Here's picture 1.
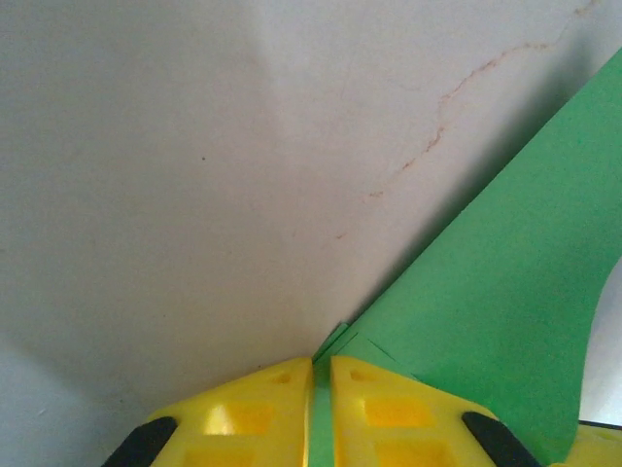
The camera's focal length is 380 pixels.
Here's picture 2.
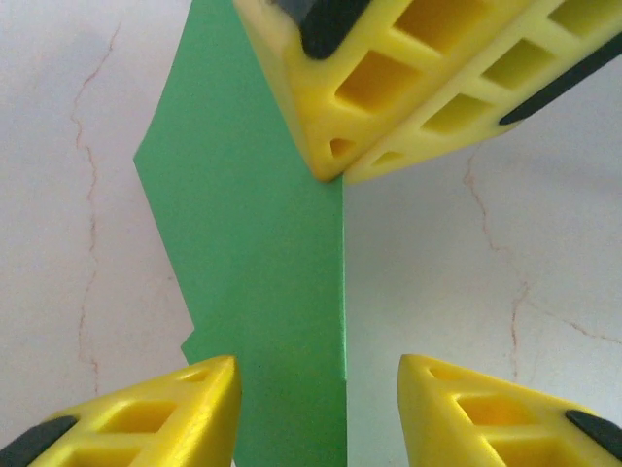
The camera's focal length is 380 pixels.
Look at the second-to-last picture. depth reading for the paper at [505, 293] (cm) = 10
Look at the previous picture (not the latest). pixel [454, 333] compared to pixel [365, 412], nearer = pixel [365, 412]
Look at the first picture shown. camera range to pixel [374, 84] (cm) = 7
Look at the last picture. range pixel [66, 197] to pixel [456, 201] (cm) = 18
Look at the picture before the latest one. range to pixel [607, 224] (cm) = 11
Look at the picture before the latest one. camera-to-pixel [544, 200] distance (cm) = 10
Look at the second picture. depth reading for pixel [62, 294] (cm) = 17
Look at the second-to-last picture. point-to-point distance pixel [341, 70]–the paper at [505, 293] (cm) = 8
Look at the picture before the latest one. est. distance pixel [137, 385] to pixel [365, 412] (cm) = 4
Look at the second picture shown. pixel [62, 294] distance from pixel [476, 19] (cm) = 18
